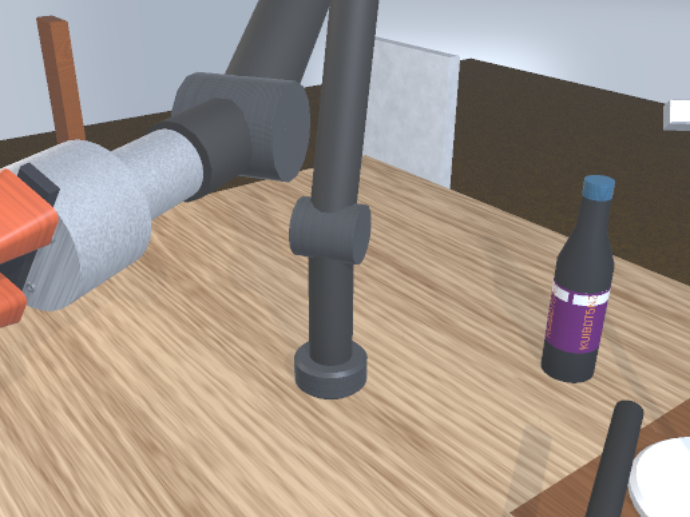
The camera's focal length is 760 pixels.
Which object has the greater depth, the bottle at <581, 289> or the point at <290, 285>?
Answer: The point at <290, 285> is further away.
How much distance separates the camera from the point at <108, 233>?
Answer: Estimated at 13 in.
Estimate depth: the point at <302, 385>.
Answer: It's 32 in away.
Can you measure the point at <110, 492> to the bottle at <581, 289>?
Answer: 20 in or so.
